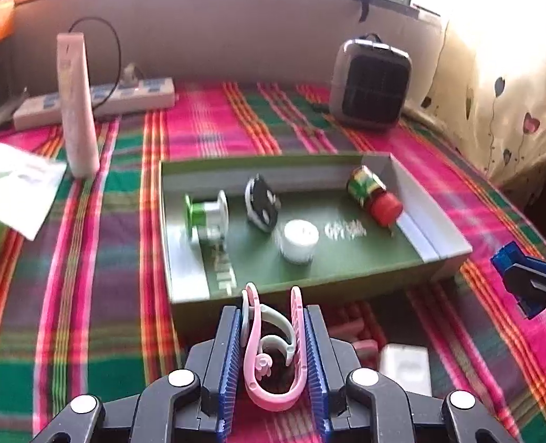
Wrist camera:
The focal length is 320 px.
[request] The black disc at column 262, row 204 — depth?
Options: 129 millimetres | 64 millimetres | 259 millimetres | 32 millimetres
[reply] 259 millimetres
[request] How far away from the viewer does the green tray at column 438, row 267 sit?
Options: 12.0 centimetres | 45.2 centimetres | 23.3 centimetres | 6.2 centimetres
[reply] 23.3 centimetres
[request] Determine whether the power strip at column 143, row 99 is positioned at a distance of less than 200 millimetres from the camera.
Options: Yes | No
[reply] No
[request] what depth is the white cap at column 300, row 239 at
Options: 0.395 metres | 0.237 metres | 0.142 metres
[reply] 0.237 metres
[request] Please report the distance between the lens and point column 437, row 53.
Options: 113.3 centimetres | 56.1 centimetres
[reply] 56.1 centimetres
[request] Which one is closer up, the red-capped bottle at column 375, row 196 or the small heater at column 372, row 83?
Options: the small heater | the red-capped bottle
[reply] the red-capped bottle
